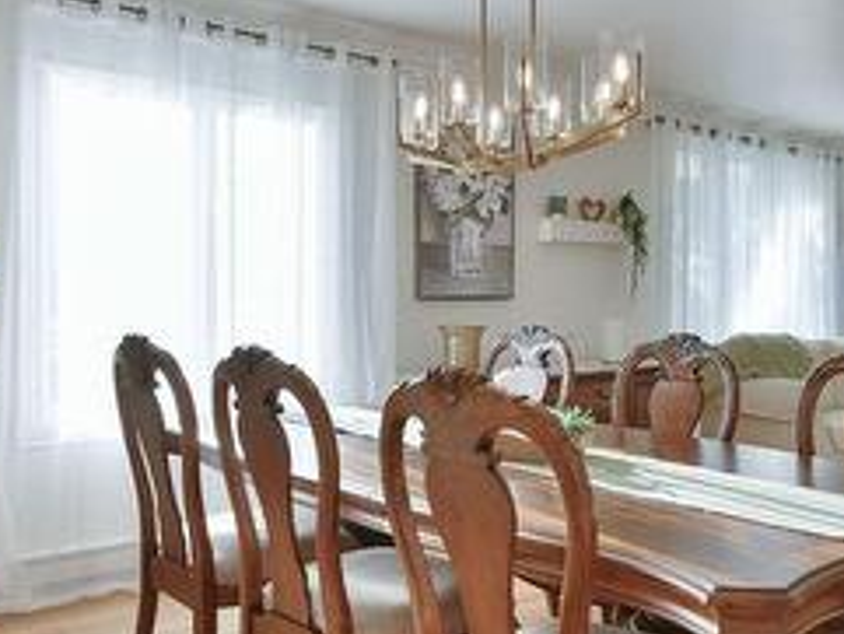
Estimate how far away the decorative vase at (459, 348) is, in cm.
459.8
